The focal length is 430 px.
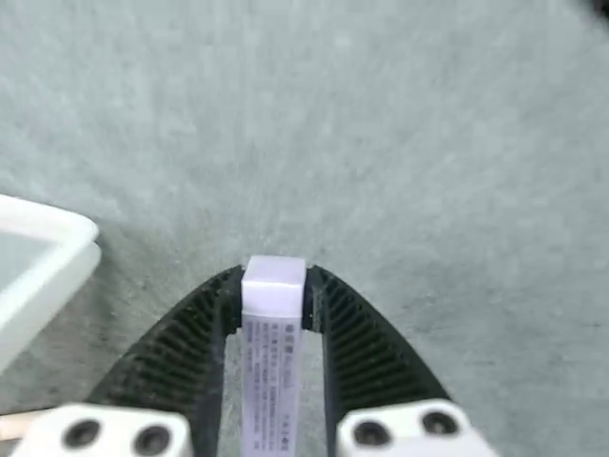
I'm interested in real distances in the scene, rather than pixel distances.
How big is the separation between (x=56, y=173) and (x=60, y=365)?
10.6 cm

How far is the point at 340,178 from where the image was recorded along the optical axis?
25.5cm

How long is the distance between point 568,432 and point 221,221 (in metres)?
0.247

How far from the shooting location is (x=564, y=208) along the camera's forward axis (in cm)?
27.0

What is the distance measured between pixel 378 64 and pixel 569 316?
19.5 cm

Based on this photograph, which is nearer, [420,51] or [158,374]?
[158,374]

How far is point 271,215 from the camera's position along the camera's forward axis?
0.825 feet

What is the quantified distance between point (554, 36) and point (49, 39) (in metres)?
0.303

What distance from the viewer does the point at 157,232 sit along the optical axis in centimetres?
24.9

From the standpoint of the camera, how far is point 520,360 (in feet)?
0.860

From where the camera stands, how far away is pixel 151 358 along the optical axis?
94 millimetres

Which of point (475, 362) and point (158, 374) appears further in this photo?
point (475, 362)

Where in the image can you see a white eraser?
(272, 282)

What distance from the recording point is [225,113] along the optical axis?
0.811ft

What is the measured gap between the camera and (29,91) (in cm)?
23.8

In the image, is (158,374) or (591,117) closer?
(158,374)

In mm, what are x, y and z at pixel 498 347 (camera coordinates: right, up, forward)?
(113, -72, 261)

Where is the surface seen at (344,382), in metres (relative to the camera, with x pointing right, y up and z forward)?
(0.007, -0.033, 0.094)
